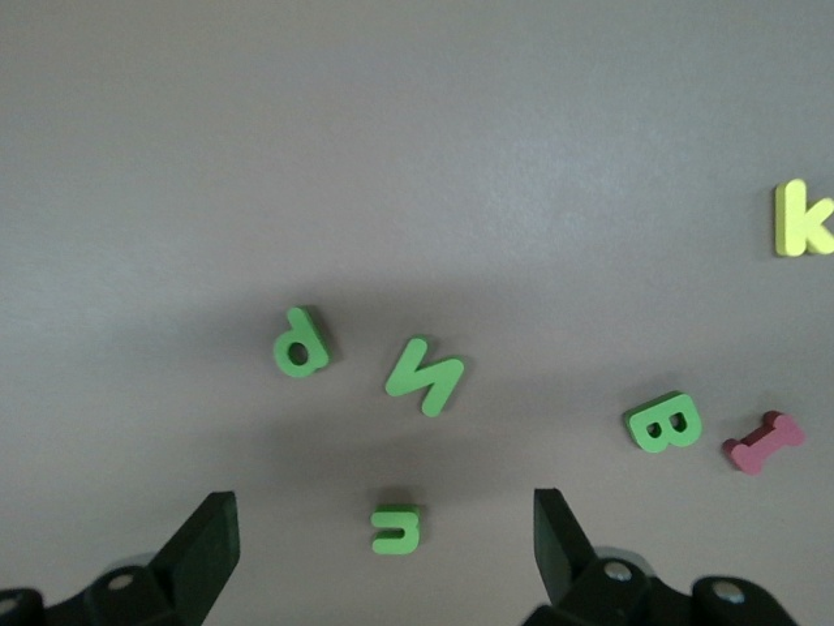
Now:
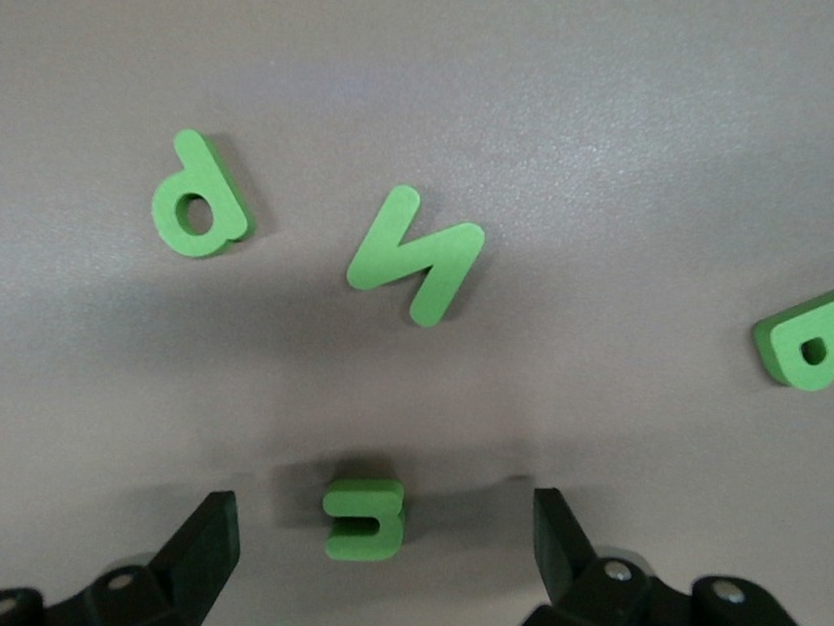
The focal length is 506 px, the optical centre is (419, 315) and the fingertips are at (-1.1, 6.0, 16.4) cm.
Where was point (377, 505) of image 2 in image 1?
[403, 520]
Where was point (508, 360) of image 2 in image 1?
[480, 434]
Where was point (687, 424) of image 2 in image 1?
[588, 471]
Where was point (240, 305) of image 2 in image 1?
[322, 404]
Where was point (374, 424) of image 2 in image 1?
[401, 472]
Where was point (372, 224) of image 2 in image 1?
[399, 360]
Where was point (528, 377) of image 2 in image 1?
[492, 444]
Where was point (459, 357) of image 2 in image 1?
[451, 433]
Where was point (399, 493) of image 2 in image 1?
[416, 513]
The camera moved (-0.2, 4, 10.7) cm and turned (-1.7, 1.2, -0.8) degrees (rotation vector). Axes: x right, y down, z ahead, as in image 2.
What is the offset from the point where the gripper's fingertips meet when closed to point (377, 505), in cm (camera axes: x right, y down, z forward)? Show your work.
Match in image 1: (403, 520)
Lens distortion: small, but the parallax is too slight for a reliable depth
Depth ≈ 14.9 cm
Right of the camera = (x - centre x) · depth / focal length = (377 - 419) · 14.9 / 506 = -1.2 cm
Down from the camera = (y - centre y) · depth / focal length = (505 - 315) · 14.9 / 506 = 5.6 cm
Offset = (right, down, depth) - fingertips = (-1.2, 5.6, 14.9) - (-1.1, 6.0, 16.4) = (-0.1, -0.4, -1.5) cm
Between the fingers? yes
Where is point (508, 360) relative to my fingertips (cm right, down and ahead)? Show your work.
Match in image 1: (480, 434)
Lens distortion: small
Corrected for the turn = (480, 434) rotated by (1.7, -1.2, 0.8) degrees = (467, 419)
Shift in y = 419 - 360 = 59 px
Pixels from centre = 419 - 315 = 104 px
Depth = (focal length · move down - pixels from centre · move ahead) / shift = (506 · 4 - 104 · 10.7) / 59 = (2024 - 1112.8) / 59 = 911.2 / 59 = 15.4 cm
Right of the camera = (x - centre x) · depth / focal length = (508 - 419) · 15.4 / 506 = 2.7 cm
Down from the camera = (y - centre y) · depth / focal length = (360 - 315) · 15.4 / 506 = 1.4 cm
Offset = (right, down, depth) - fingertips = (2.7, 1.4, 15.4) - (-1.1, 6.0, 16.4) = (3.8, -4.6, -1.0) cm
Between the fingers? no
